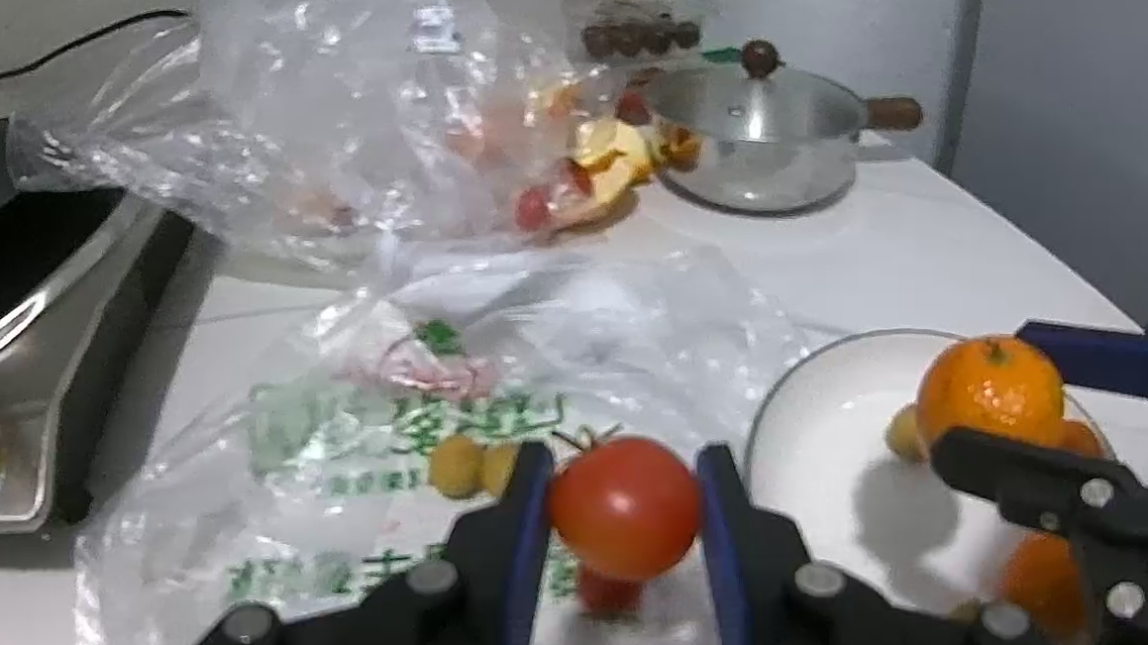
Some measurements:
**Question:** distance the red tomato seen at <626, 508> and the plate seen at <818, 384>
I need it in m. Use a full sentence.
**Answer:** The distance from the red tomato seen at <626, 508> to the plate seen at <818, 384> is 0.177 m.

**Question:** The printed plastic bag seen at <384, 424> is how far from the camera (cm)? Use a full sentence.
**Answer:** Along the camera's viewing axis, the printed plastic bag seen at <384, 424> is 27.6 cm out.

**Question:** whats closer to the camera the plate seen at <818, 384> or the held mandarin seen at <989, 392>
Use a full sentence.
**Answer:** Of the plate seen at <818, 384> and the held mandarin seen at <989, 392>, the shallower in depth is the held mandarin.

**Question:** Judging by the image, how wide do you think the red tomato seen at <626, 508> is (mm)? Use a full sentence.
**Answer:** The real width of the red tomato seen at <626, 508> is roughly 27 mm.

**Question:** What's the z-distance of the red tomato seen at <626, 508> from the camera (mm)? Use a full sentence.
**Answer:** The camera is separated from the red tomato seen at <626, 508> by 102 mm.

